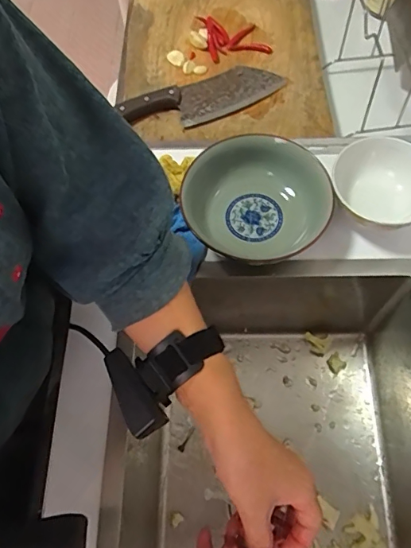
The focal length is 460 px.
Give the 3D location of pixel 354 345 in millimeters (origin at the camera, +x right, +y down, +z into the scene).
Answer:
(216, 103, 660)

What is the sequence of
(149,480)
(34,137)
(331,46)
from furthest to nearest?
(331,46)
(149,480)
(34,137)

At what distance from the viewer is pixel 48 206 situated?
30.7 cm

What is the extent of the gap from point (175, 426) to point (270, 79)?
1.734 feet

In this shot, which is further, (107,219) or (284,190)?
(284,190)

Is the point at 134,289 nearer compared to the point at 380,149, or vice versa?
the point at 134,289

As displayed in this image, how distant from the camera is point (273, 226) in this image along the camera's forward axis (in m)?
0.521

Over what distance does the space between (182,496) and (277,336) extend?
0.251 meters

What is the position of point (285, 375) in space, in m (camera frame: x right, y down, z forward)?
(0.115, 0.145, 0.654)

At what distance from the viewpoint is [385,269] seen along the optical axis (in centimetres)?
49.2

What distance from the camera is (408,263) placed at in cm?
49.6

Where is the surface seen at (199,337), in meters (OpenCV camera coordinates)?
(-0.005, 0.049, 0.354)

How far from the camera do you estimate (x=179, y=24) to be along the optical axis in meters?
0.766

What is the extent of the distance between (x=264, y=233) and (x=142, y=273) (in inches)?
8.37

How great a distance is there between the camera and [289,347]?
667 millimetres

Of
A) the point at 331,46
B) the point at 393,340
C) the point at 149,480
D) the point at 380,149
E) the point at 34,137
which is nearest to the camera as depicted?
the point at 34,137

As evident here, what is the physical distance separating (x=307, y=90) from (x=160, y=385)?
51.6cm

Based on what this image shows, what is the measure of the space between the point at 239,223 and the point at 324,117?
0.255 metres

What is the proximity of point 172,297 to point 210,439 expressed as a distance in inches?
4.35

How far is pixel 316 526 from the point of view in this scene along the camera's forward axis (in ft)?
1.203

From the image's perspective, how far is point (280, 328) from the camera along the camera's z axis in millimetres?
660

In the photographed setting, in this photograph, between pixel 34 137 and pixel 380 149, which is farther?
pixel 380 149

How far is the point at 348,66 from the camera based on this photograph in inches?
28.81
